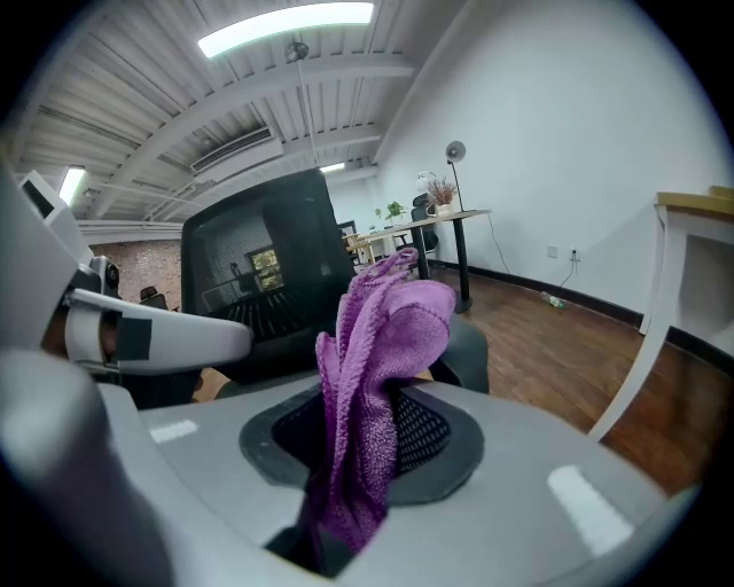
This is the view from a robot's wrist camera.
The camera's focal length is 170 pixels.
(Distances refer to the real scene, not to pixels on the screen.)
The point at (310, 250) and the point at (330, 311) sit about 15.3cm from each other.
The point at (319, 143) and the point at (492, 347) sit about 390.0cm from each other.
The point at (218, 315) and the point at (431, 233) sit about 266.1cm from each other.
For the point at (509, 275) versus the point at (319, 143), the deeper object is the point at (319, 143).
